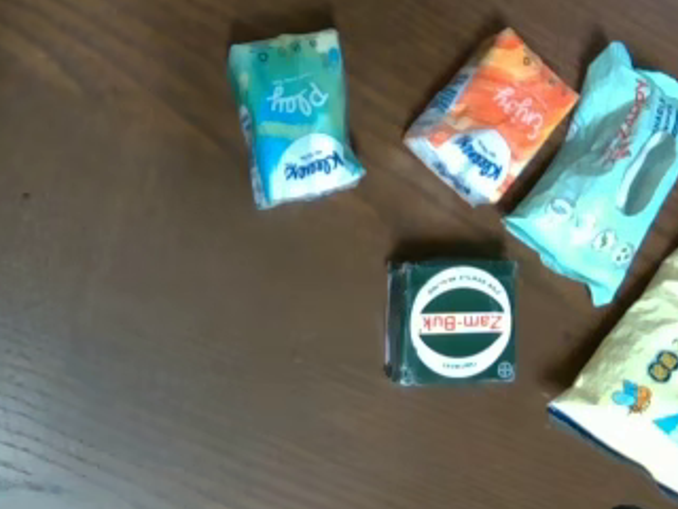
**Question:** Which way must the camera pan, right or left, for the orange packet at (479, 132) to leave the frame without ever passing the middle? Answer in JSON.
**Answer:** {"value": "left"}

**Question:** Would a block dropped immediately to the image-right of the orange packet at (479, 132) crowd the space between the orange packet at (479, 132) and the teal packet at (583, 217)? Answer in JSON.
**Answer:** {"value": "yes"}

**Question:** If the teal packet at (583, 217) were pushed a little toward the right edge of the frame, would it get farther from the centre? Answer in JSON.
**Answer:** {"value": "yes"}

